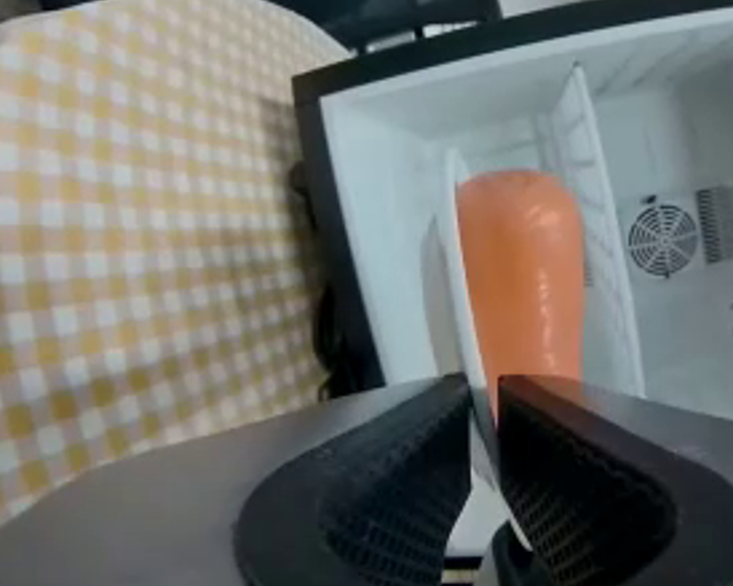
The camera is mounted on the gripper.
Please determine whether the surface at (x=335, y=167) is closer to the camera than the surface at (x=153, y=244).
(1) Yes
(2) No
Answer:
2
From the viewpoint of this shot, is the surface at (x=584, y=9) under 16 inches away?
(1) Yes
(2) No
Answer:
1
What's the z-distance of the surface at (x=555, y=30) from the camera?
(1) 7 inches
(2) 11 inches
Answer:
1
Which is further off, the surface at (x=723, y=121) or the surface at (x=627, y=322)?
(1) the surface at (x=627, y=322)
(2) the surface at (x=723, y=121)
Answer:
2
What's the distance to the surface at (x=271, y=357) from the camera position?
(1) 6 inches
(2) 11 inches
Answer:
2
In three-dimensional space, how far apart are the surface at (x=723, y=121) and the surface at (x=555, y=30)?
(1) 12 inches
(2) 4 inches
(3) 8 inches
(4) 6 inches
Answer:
1
